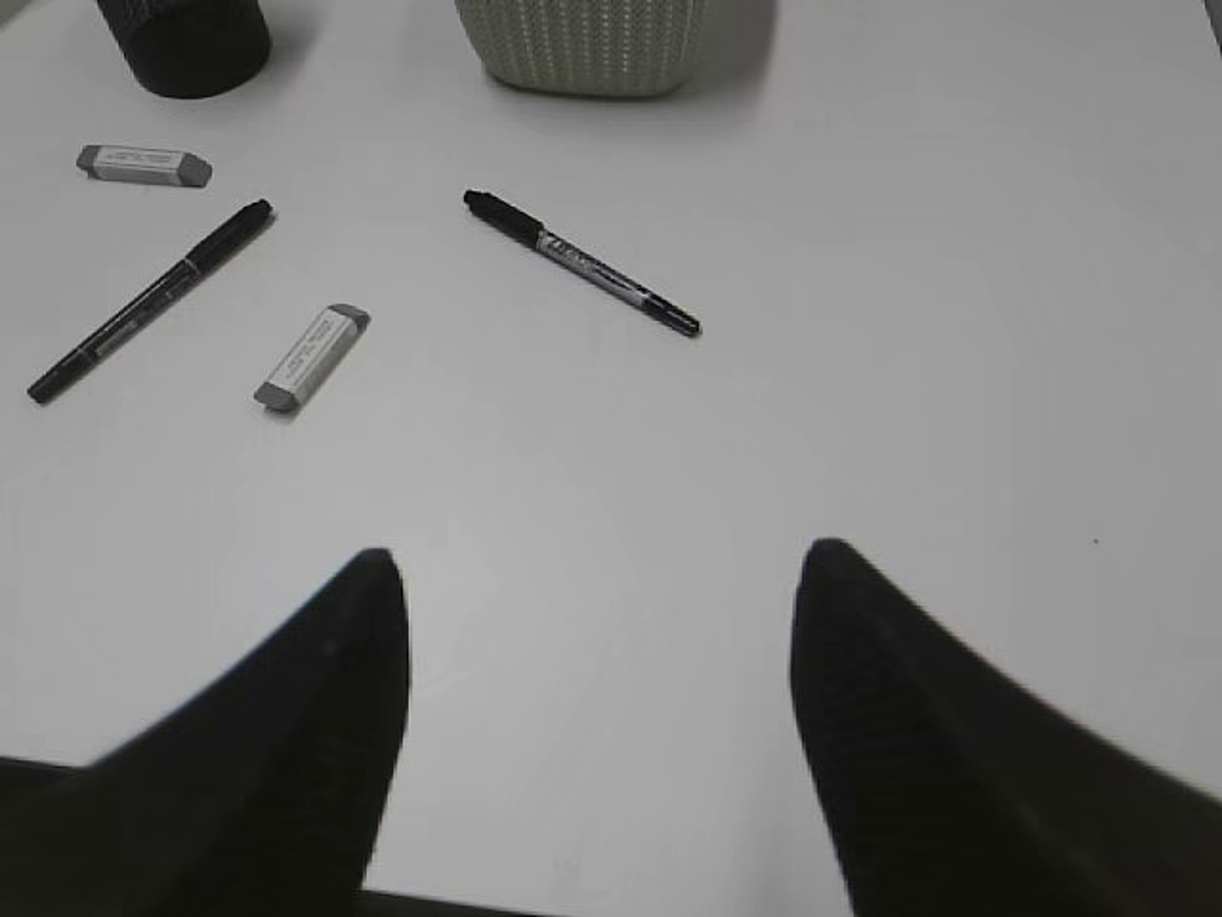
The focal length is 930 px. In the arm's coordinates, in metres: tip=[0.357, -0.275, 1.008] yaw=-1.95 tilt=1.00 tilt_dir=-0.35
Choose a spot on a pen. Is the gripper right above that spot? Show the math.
Pen: at (485, 205)
Spot straight below the gripper: (631, 870)
Error right in the image ≈ -0.063 m
Error up in the image ≈ 0.295 m
Image right, in the arm's axes = (cos(yaw), sin(yaw)) = (cos(-1.95), sin(-1.95)) = (-0.370, -0.929)
Image up, in the arm's axes = (-sin(yaw), cos(yaw)) = (0.929, -0.370)
Move = error right × image right + error up × image up = -0.063 × (-0.370, -0.929) + 0.295 × (0.929, -0.370) = (0.297, -0.051) m
Goal = tip + move = (0.357, -0.275) + (0.297, -0.051) = (0.654, -0.326) m
Distance to move = √(0.297² + (-0.051)²) = 0.301 m
Lined up (within 0.02 m)? 0.301 ≥ 0.02, so no
